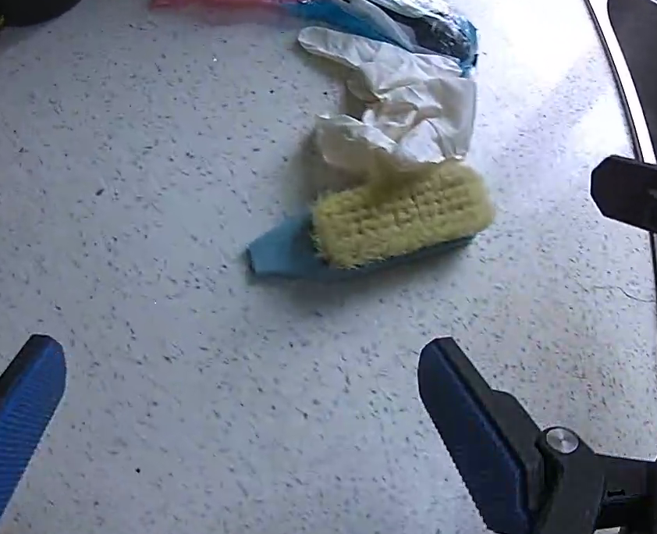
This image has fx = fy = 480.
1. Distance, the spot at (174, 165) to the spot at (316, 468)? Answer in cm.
Roughly 16.6 cm
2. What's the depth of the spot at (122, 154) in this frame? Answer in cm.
Roughly 23.2 cm
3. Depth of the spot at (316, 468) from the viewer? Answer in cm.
Roughly 20.7 cm
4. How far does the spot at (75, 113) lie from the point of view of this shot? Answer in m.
Roughly 0.233 m
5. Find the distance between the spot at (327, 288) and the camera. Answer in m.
Roughly 0.230 m
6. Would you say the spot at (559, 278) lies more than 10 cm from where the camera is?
Yes
